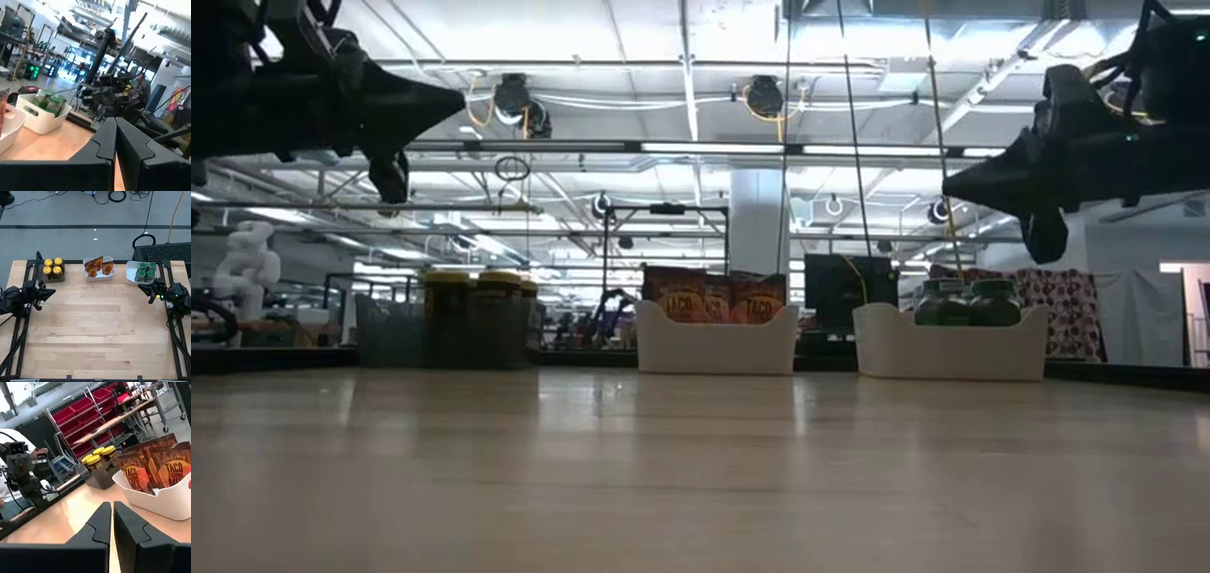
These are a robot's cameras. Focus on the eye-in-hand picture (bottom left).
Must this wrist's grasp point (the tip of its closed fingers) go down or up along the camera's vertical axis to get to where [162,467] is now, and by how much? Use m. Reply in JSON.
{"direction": "up", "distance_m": 0.038}

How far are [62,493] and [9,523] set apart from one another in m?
0.243

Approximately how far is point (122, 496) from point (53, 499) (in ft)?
1.171

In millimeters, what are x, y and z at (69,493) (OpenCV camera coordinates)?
(-116, 72, 758)

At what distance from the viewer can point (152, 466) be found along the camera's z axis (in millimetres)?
379

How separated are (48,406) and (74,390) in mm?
848

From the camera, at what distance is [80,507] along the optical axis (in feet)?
1.897

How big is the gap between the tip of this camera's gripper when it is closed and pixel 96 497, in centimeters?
47.2

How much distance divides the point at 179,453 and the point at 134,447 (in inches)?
5.01

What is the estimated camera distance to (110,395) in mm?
4400

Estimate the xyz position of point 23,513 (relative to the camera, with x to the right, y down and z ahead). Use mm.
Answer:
(-352, 175, 833)

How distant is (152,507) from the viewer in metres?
0.358

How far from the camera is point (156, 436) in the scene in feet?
11.879

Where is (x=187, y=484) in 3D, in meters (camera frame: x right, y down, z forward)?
(0.152, 0.012, 0.283)

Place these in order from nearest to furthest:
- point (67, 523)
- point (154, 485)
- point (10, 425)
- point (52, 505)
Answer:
1. point (154, 485)
2. point (67, 523)
3. point (52, 505)
4. point (10, 425)

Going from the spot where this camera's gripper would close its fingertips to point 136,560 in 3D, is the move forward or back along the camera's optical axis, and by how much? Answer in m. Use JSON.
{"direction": "back", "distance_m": 0.049}

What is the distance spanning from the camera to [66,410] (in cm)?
433.6

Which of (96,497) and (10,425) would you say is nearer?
(96,497)

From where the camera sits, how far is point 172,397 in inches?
162.97

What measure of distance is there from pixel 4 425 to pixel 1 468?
188.14 inches

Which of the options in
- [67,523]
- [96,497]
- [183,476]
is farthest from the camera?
[96,497]

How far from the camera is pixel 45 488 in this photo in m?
0.835

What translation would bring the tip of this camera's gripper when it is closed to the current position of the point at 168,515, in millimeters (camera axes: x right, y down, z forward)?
(129, 54, 216)

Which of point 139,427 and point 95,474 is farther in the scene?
point 139,427

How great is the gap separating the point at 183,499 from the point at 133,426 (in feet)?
14.483

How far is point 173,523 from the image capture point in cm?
31.5

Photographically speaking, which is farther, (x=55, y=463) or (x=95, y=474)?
(x=55, y=463)
